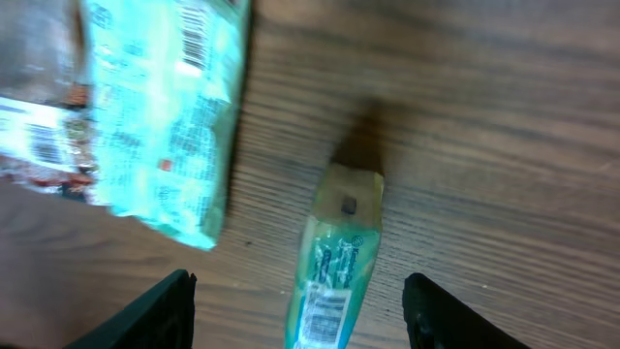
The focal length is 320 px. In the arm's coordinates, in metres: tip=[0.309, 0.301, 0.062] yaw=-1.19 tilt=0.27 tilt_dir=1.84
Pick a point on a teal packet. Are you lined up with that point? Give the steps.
Teal packet: at (341, 237)
Spot straight below the gripper: (319, 255)
Gap right in the picture ≈ 0.007 m
Gap up in the picture ≈ 0.008 m
Picture right, in the arm's axes = (cos(yaw), sin(yaw)) = (cos(-1.19), sin(-1.19)) = (0.372, -0.928)
Picture up, in the arm's axes = (-sin(yaw), cos(yaw)) = (0.928, 0.372)
Move = gap right · picture right + gap up · picture up = 0.007 · (0.372, -0.928) + 0.008 · (0.928, 0.372) = (0.010, -0.004) m
Goal = tip + move = (0.309, 0.301) + (0.010, -0.004) = (0.319, 0.297) m
Distance to move = √(0.010² + (-0.004)²) = 0.011 m
Lined up (within 0.02 m)? 0.011 < 0.02, so yes
